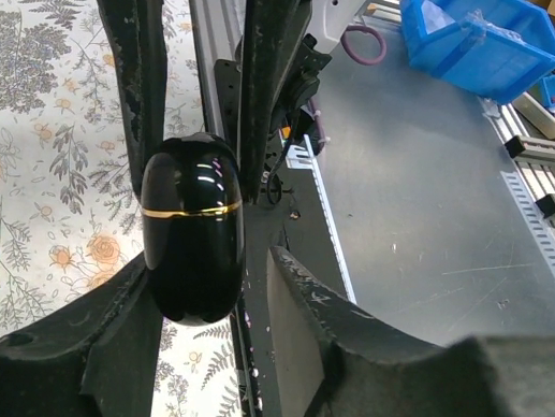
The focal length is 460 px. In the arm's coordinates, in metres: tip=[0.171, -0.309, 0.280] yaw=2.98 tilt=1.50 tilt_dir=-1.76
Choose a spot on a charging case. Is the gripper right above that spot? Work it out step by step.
Charging case: at (190, 177)
Spot straight below the gripper: (215, 256)
Error right in the picture ≈ -0.022 m
Error up in the picture ≈ -0.011 m (measured parallel to the ground, though from here the point appears above the landing spot)
Picture right, in the arm's axes = (cos(yaw), sin(yaw)) = (cos(2.98), sin(2.98)) = (-0.987, 0.161)
Picture up, in the arm's axes = (-sin(yaw), cos(yaw)) = (-0.161, -0.987)
Move = error right × picture right + error up × picture up = -0.022 × (-0.987, 0.161) + (-0.011) × (-0.161, -0.987) = (0.023, 0.007) m
Target = tip + move = (0.171, -0.309) + (0.023, 0.007) = (0.194, -0.302) m
Distance to move = √(0.023² + 0.007²) = 0.024 m
Lined up (within 0.02 m)? 0.024 ≥ 0.02, so no
